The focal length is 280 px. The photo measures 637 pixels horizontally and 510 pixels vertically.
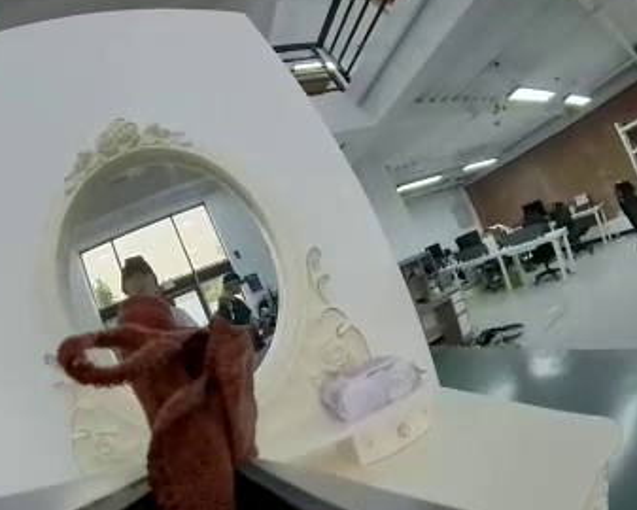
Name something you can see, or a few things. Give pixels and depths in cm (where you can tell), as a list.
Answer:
- cloth (188, 427): 7.2 cm
- mirror (169, 265)

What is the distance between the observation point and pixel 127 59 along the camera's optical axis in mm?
603

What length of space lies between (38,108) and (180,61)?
392 mm

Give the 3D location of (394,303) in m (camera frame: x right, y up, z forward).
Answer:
(0.174, -0.105, 0.671)

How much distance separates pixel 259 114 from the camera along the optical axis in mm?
688

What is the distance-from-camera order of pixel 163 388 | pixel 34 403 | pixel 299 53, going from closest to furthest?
pixel 163 388 < pixel 34 403 < pixel 299 53

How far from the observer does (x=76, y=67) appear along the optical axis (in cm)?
54.0

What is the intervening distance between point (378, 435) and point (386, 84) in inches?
107.14

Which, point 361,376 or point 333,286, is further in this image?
point 333,286

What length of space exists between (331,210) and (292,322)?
0.27 metres

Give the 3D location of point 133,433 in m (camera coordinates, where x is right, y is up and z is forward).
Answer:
(-0.315, -0.320, 0.368)

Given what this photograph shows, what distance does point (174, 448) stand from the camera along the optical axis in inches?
2.57

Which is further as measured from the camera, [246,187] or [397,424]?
[246,187]

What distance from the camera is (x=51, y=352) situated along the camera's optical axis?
351 millimetres

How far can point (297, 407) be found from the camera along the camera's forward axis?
20.02 inches

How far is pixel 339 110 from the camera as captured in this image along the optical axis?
2704 millimetres

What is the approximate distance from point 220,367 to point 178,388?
1.7 cm

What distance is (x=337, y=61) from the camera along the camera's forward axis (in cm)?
294.4
